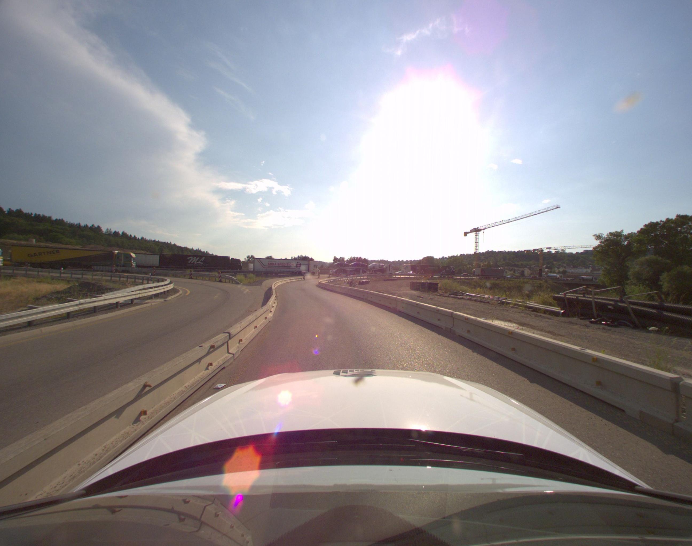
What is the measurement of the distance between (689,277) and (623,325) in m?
112

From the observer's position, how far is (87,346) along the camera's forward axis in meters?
5.73

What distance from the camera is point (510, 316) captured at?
480 inches

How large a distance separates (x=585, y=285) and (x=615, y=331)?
5.42 metres

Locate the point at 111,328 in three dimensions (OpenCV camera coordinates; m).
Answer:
(-7.11, 1.66, 7.68)

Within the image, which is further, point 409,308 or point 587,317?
point 587,317

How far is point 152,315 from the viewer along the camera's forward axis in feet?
32.4

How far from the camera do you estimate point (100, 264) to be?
50669 millimetres

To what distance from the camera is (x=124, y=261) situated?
52232 millimetres

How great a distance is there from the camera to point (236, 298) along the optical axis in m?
15.9

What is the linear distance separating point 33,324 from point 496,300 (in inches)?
960

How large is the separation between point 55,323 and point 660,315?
20155 mm

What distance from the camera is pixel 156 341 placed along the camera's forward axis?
604 centimetres

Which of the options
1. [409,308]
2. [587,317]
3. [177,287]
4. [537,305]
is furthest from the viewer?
[177,287]

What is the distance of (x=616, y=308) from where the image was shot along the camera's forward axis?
10.8m

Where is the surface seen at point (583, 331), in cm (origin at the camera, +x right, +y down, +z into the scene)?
(795, 202, 886)

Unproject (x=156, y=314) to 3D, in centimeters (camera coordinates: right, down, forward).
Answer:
(-759, 166, 1011)

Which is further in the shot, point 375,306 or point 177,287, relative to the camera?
point 177,287

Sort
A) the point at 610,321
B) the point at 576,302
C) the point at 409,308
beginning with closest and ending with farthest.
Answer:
1. the point at 409,308
2. the point at 610,321
3. the point at 576,302

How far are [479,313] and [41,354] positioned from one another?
1433cm

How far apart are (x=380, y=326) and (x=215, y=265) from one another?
2416 inches

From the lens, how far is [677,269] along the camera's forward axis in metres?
78.7

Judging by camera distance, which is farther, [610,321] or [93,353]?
[610,321]
